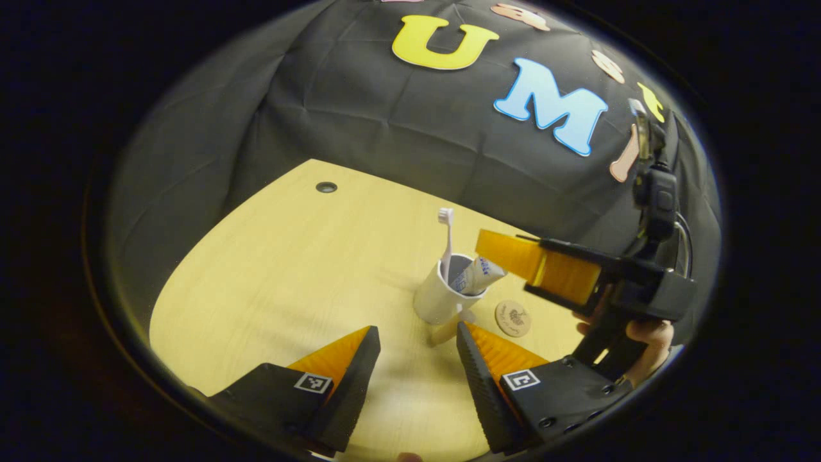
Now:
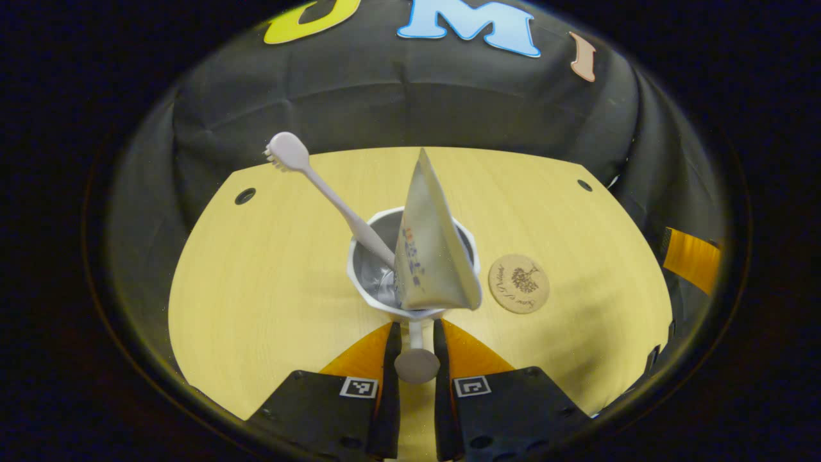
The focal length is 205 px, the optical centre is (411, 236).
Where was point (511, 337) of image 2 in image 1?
hidden
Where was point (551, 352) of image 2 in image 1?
hidden
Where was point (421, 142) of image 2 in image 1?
[469, 204]
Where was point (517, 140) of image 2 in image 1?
[538, 223]
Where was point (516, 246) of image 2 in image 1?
[515, 295]
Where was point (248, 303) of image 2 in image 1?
[321, 276]
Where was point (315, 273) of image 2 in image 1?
[388, 272]
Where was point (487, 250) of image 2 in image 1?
[497, 294]
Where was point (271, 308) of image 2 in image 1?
[345, 286]
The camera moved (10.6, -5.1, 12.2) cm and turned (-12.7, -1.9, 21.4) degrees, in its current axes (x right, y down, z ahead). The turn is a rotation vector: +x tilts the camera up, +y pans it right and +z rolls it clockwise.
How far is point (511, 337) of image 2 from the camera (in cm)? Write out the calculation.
In image 1: hidden, so can't triangulate
Depth by eye ≈ 18.8 cm
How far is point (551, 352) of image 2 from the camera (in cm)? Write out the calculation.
In image 1: hidden, so can't triangulate
Depth by eye ≈ 16.8 cm
